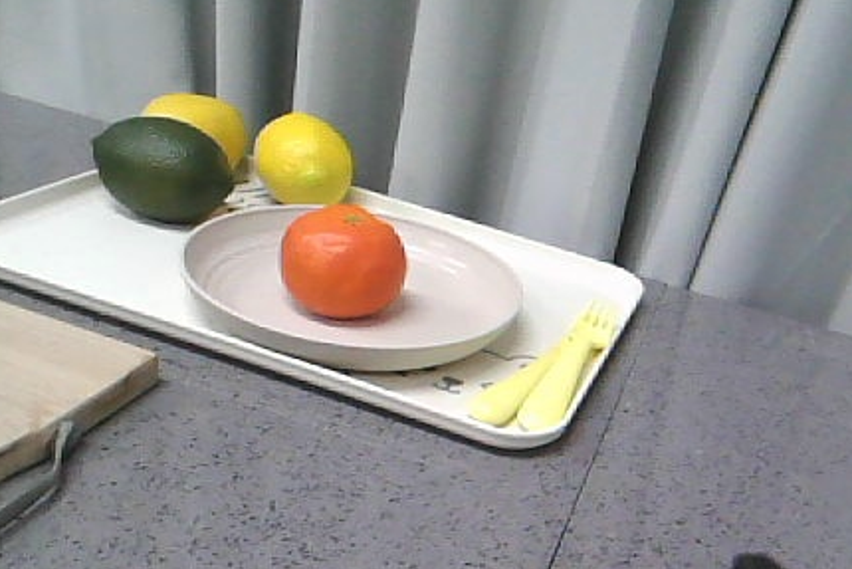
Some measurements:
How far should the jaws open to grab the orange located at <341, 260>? Approx. 7.0 cm
